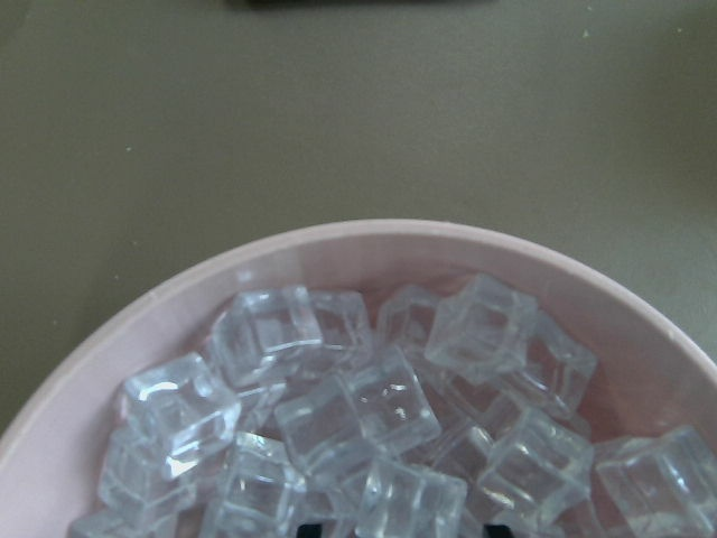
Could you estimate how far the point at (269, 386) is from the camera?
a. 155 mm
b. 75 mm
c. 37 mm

a

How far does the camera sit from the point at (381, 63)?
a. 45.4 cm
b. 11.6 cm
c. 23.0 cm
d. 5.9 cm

c

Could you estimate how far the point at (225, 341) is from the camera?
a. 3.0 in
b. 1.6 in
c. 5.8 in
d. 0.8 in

c

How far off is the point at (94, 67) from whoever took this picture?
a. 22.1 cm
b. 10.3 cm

a

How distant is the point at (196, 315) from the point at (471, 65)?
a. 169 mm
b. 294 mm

a

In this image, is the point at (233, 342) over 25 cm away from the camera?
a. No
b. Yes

a

